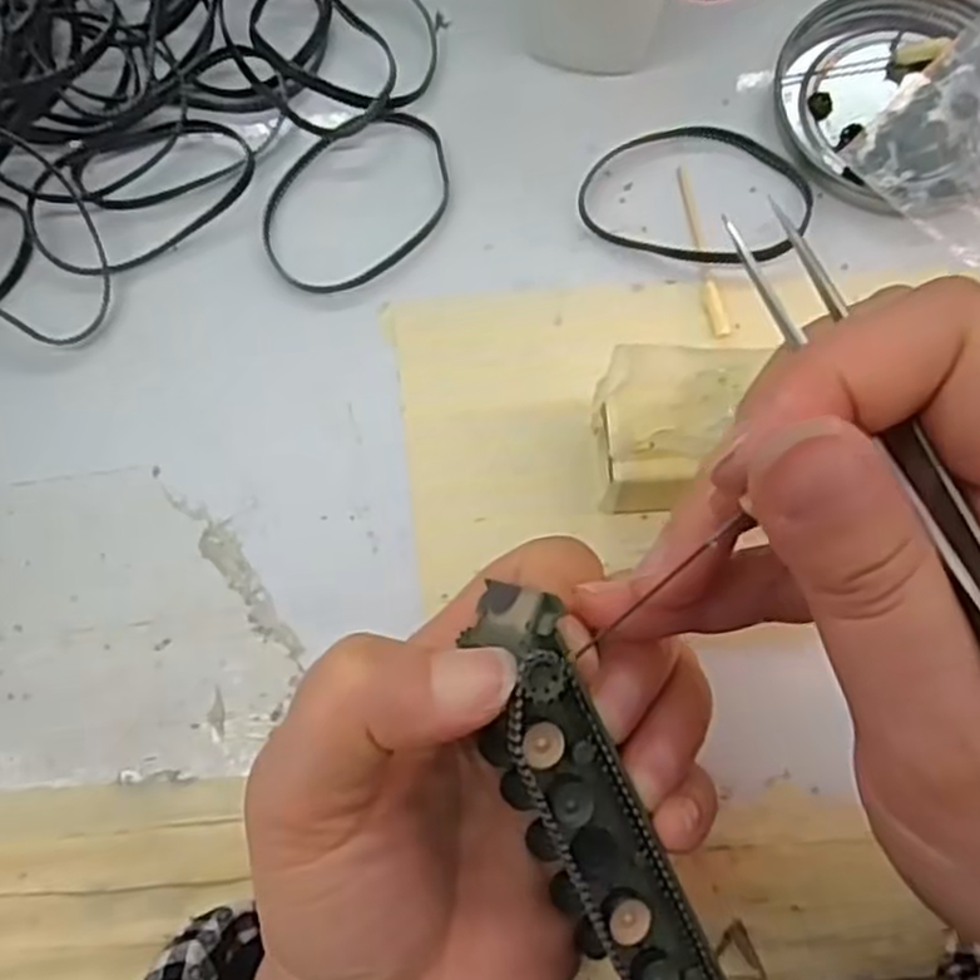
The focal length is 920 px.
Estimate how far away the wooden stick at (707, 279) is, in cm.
28.1
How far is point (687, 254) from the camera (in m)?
0.28
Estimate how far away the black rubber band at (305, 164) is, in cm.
28.9
